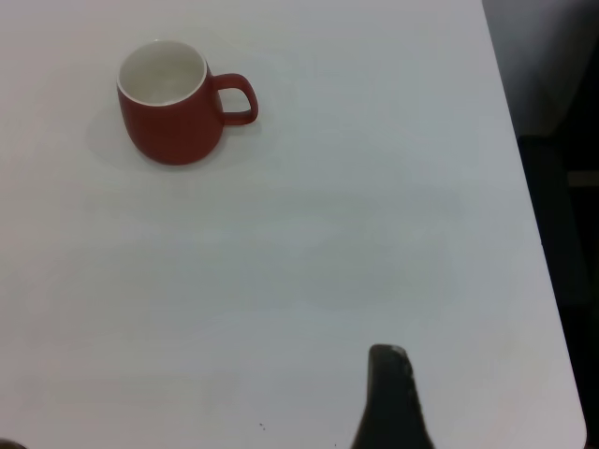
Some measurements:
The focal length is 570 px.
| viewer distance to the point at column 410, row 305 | 485 millimetres |
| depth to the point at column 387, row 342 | 470 millimetres |
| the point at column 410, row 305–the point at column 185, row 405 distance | 201 millimetres |
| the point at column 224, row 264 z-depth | 503 millimetres |
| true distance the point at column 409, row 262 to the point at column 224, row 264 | 164 millimetres |
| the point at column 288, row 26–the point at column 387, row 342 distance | 375 millimetres |
